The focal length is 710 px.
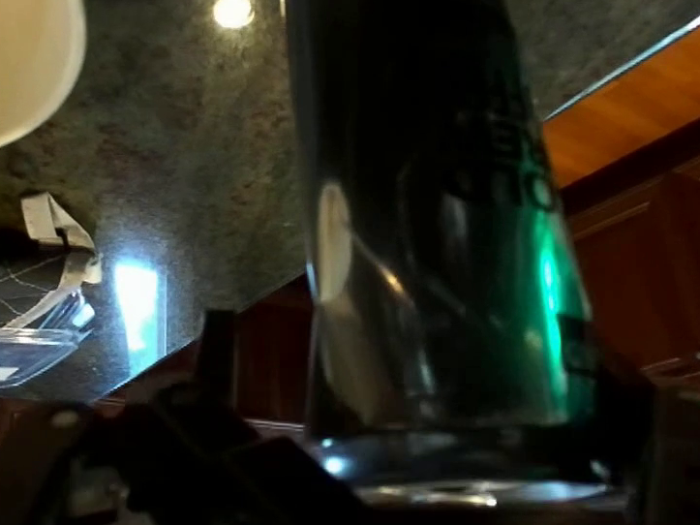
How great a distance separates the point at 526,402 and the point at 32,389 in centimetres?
56.3

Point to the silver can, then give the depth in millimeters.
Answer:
(442, 257), 131 millimeters

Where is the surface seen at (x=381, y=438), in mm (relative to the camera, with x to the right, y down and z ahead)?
(5, 30, 122)

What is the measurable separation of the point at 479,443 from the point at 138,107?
197mm

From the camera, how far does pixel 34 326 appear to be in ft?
1.373

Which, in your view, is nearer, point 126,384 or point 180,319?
point 180,319

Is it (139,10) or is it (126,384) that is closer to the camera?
(139,10)

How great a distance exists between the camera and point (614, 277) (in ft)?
6.425

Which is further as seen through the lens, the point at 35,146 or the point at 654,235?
the point at 654,235

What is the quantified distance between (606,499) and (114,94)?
0.688 ft

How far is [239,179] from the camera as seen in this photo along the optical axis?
1.044 feet

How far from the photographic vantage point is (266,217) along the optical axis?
0.352m

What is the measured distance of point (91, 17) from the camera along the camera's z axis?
0.221 m

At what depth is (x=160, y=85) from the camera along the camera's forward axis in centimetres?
25.4

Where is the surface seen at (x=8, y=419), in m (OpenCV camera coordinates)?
(-0.622, 0.288, 1.224)

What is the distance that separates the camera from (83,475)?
99 mm

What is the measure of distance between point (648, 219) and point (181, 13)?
1.881m

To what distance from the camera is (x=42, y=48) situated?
0.151 m
